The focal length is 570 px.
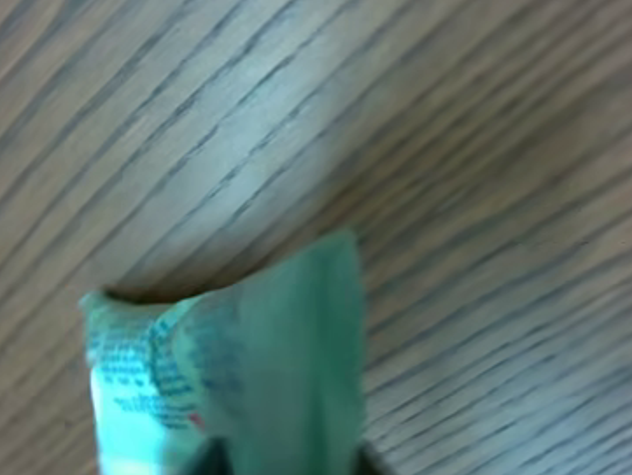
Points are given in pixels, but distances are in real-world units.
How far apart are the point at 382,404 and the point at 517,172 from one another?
0.257 ft

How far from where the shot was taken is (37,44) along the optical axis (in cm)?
15.6

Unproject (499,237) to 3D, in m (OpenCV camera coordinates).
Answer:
(0.051, 0.000, 0.161)

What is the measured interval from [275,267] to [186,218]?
3.0 centimetres

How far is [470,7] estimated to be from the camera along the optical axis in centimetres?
14.9

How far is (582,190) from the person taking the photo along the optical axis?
0.157m

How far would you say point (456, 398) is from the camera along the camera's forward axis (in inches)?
6.78

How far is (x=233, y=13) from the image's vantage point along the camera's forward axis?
0.498 ft

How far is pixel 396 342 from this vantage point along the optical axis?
17.0 cm

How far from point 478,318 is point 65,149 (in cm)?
12.9

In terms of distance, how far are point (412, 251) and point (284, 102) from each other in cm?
5.5

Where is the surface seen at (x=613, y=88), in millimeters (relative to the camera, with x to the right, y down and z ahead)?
(76, -38, 151)

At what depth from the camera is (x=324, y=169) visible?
15.9 cm

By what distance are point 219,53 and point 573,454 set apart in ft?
0.516

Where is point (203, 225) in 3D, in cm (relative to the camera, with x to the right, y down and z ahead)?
(-3.3, -0.3, 16.5)

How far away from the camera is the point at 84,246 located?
16.8 centimetres

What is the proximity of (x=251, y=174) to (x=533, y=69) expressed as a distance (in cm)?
7.9

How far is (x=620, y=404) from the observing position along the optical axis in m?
0.170
